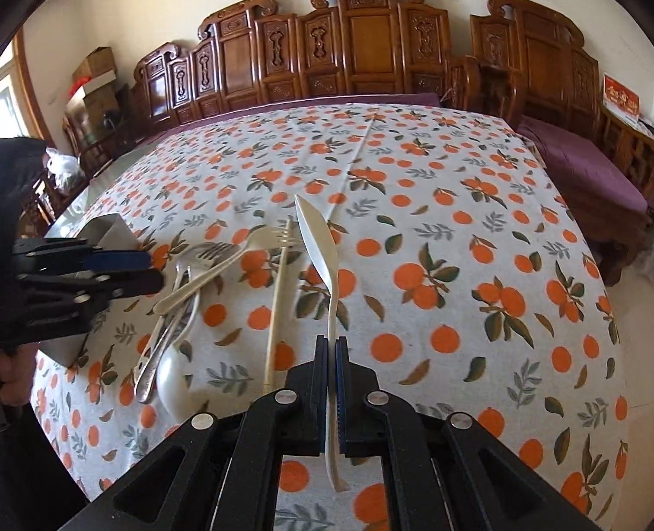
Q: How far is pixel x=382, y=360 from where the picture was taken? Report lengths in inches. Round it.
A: The camera is 6 inches from pixel x=382, y=360.
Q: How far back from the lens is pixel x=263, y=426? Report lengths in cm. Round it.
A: Somewhere near 6 centimeters.
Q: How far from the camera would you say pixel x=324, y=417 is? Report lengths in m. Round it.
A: About 0.07 meters from the camera.
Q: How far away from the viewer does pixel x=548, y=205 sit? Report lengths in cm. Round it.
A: 24 centimeters or so.
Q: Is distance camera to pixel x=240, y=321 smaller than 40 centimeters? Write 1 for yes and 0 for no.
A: 1
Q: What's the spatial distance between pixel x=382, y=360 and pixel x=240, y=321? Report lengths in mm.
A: 111 millimeters
